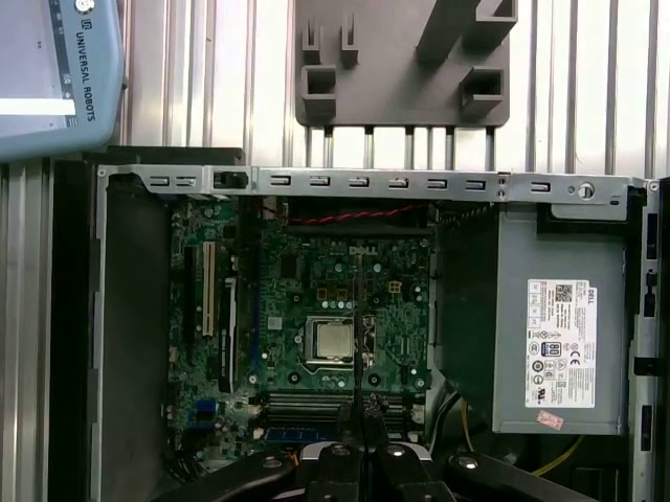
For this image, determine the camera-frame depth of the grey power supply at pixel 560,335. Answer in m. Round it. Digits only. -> 0.25
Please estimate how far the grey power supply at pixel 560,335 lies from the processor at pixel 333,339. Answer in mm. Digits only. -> 196
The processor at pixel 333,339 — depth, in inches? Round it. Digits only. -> 15
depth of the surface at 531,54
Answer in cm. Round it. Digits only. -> 40
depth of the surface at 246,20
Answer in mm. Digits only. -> 404
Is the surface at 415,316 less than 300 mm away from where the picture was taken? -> No
